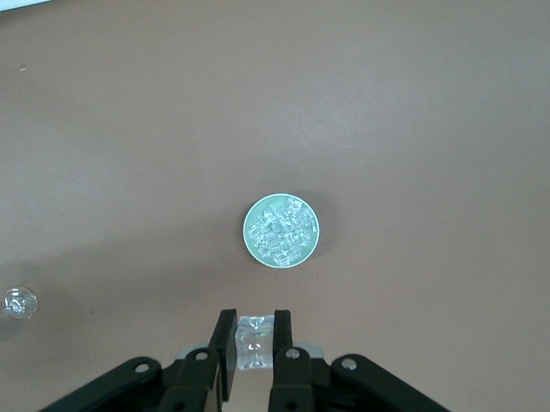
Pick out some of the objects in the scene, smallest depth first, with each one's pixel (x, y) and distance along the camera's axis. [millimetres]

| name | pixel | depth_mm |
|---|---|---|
| clear glass | [253, 334] | 158 |
| light green bowl | [278, 199] | 584 |
| clear glass | [20, 303] | 668 |

